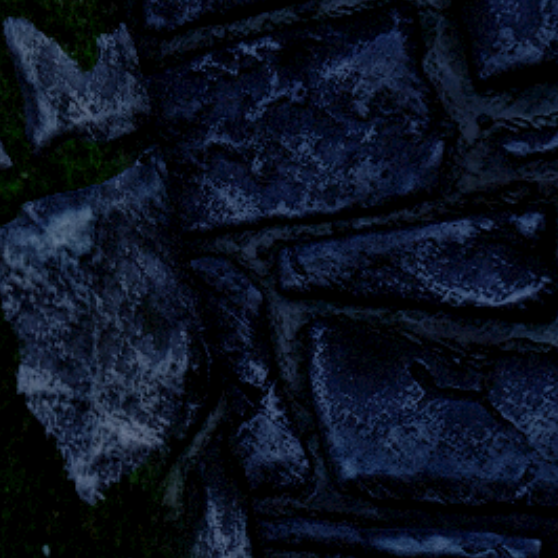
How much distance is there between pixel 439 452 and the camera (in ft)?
6.68

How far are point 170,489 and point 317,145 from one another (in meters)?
0.98

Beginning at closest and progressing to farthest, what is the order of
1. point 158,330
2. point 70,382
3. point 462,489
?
point 70,382
point 158,330
point 462,489

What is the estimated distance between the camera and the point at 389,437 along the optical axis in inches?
81.3

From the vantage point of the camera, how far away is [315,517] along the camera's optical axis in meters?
2.22

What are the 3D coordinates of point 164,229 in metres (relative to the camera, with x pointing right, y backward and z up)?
(-0.34, -1.93, 0.14)

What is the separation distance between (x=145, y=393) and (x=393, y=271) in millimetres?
723

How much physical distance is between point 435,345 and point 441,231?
31 cm

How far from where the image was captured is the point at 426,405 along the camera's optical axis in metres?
2.00

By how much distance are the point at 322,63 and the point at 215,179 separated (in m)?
0.45

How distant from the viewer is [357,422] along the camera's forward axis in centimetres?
208

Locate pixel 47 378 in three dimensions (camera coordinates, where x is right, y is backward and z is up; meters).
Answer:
(-0.49, -1.39, -0.21)

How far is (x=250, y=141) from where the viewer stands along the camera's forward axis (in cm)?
188

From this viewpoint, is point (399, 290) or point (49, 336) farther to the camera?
point (399, 290)

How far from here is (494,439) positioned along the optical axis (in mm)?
1978

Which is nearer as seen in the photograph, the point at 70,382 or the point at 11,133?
the point at 11,133

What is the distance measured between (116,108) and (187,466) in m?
0.99

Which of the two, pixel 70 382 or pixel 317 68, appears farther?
pixel 317 68

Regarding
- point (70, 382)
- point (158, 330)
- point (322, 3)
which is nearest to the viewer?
point (70, 382)

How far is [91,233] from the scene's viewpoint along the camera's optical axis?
1.58 m

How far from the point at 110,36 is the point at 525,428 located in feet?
4.87

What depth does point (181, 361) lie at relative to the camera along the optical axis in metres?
1.94

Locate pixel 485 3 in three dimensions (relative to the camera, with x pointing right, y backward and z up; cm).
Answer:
(47, -162, 65)
